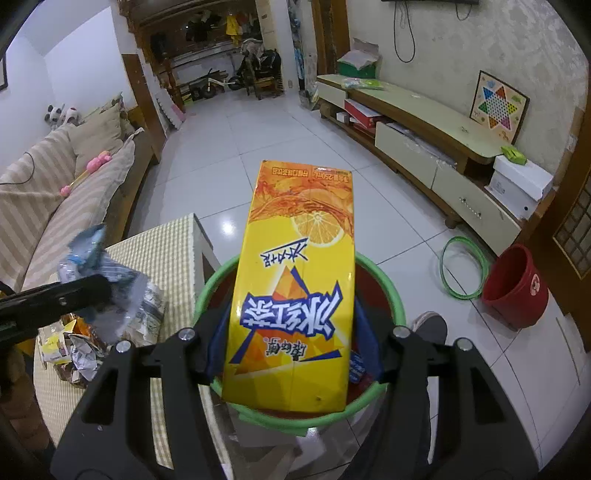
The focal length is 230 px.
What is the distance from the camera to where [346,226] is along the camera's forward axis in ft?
0.35

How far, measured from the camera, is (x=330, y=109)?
1.58 meters

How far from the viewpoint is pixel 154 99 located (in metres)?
1.80

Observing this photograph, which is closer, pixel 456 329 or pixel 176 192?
pixel 456 329

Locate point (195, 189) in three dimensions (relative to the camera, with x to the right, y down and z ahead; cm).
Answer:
(-60.6, -25.9, 127.9)

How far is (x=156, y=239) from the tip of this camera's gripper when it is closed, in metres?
0.37

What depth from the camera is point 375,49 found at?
1.19 metres

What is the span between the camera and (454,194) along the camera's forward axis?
77.4 cm

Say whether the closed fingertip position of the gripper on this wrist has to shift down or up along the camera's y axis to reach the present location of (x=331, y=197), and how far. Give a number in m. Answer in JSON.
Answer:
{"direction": "up", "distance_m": 0.054}

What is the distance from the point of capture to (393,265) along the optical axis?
77.8 centimetres

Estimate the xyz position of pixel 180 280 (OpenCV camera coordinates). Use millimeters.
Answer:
(-175, 75, 312)

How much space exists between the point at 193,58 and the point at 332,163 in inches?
151.76

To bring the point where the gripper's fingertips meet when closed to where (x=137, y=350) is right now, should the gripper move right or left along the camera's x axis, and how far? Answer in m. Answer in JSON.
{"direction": "left", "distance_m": 0.058}

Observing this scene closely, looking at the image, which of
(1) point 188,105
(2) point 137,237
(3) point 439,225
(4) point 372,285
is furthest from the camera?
(1) point 188,105

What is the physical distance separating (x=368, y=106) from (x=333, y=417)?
1.44 metres

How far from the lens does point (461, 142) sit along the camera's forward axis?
627 millimetres

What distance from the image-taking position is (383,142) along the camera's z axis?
111.6 centimetres

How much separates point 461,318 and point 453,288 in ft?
0.39

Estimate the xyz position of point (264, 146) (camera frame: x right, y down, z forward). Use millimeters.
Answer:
(-215, -617, 1541)

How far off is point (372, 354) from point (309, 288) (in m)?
0.04

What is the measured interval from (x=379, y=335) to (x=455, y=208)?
38.71 inches

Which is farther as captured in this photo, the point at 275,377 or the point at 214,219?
the point at 214,219

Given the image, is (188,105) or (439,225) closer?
(439,225)

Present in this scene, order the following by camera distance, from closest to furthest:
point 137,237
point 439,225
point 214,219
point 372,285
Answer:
point 372,285, point 137,237, point 439,225, point 214,219

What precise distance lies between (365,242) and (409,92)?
40.11 inches

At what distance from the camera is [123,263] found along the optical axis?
35.1 cm

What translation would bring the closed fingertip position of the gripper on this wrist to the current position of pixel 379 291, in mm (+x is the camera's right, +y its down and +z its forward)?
(100, 34, 121)
